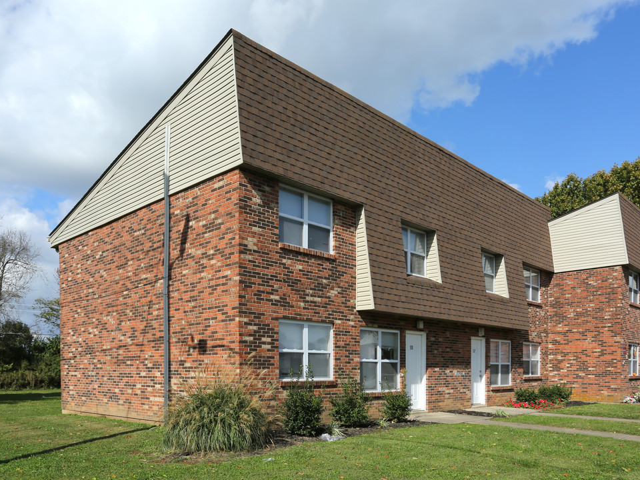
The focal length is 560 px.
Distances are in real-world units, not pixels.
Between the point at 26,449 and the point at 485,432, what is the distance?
30.2 ft

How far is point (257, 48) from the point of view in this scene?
12.4 m

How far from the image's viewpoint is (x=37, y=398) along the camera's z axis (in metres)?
26.7

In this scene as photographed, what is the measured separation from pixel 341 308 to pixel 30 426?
27.8ft

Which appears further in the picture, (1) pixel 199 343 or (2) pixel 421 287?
(2) pixel 421 287

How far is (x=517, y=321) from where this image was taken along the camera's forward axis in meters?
19.7

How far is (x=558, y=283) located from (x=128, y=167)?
17452mm

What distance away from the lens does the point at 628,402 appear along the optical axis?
21.7 metres

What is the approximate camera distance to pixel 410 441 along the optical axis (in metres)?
10.8

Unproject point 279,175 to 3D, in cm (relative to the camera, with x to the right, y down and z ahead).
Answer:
(-88, -140, 1218)

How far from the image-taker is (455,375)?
674 inches

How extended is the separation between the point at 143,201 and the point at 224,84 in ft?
14.5

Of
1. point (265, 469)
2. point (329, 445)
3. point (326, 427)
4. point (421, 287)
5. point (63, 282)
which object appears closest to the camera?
point (265, 469)

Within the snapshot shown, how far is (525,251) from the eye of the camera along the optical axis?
21444mm

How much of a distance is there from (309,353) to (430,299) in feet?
14.7

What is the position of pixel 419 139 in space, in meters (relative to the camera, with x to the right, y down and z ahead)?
(2.95, -2.99, 16.75)

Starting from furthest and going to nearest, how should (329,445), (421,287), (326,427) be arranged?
(421,287) > (326,427) > (329,445)

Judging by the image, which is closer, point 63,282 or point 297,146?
point 297,146

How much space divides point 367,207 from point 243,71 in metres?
4.55

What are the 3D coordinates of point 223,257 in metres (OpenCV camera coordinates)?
(-2.02, 0.35, 11.79)

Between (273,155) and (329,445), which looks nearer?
(329,445)

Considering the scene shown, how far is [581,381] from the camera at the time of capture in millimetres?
22027

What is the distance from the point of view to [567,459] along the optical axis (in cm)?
945
